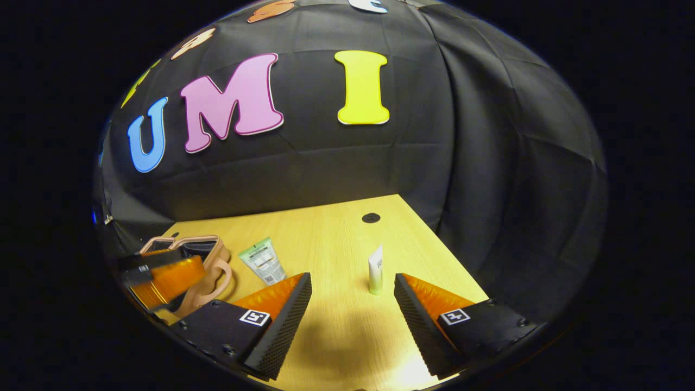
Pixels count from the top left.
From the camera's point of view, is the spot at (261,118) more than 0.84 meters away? No
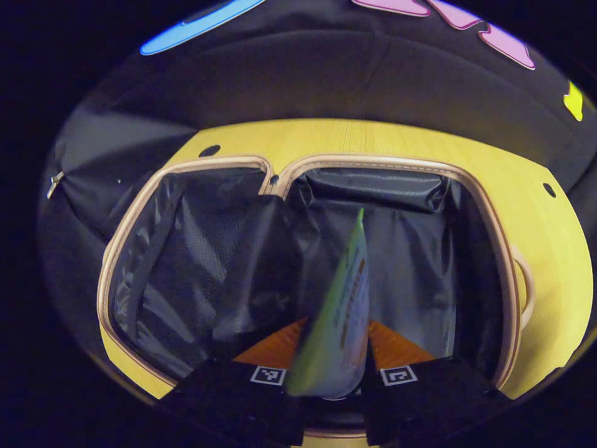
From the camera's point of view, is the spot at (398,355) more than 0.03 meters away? Yes
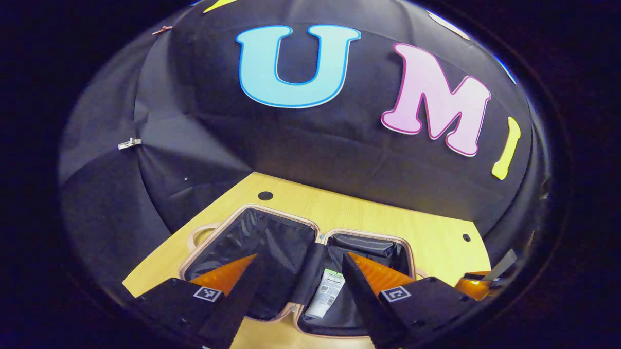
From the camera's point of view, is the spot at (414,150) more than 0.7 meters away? No
